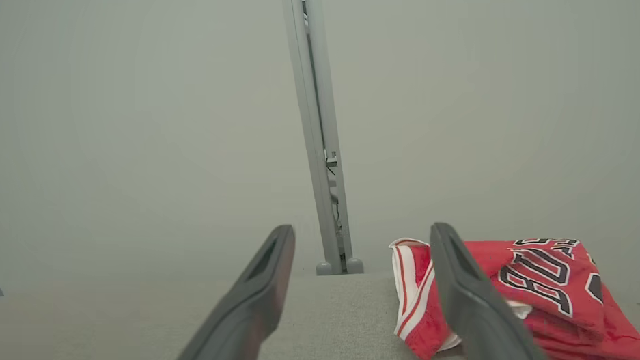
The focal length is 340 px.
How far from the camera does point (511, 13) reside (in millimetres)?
591

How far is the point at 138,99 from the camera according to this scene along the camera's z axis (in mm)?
759

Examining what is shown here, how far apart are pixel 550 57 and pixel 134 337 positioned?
0.815m

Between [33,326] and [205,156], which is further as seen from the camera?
[205,156]

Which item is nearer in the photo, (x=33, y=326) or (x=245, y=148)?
(x=33, y=326)

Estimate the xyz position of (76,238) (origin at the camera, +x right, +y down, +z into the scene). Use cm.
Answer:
(-60.1, 14.4, 88.9)

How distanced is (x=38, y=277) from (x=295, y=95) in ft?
2.783

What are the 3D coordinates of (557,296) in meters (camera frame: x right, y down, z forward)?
(0.214, 0.106, 0.281)

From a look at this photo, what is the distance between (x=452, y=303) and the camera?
0.079 metres

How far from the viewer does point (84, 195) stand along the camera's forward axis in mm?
849

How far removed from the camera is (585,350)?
0.861ft

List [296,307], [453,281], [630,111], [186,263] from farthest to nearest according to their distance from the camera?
[186,263]
[630,111]
[296,307]
[453,281]

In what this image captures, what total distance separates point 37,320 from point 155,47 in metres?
0.524

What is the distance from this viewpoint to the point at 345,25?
0.653 meters

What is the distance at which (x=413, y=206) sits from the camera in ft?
2.450

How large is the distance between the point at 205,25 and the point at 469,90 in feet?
1.784

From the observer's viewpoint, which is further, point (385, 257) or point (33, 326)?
point (385, 257)

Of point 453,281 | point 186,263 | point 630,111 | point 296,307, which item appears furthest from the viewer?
point 186,263

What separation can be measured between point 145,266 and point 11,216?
35.8 cm

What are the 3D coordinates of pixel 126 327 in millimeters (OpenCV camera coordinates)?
(-251, 192, 462)

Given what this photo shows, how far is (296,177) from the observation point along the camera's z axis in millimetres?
761

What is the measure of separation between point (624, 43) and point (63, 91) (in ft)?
3.810

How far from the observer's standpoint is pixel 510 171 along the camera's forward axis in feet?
2.246
